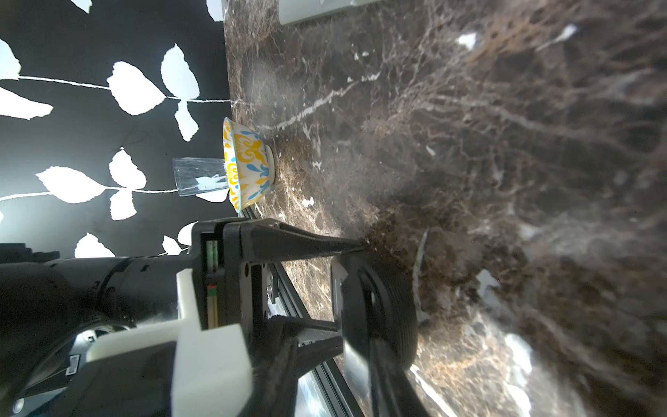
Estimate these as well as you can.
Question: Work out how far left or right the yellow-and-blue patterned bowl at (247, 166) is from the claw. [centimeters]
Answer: 10.3 cm left

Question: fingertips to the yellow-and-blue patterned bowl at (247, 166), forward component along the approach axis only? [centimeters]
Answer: Approximately 21.5 cm

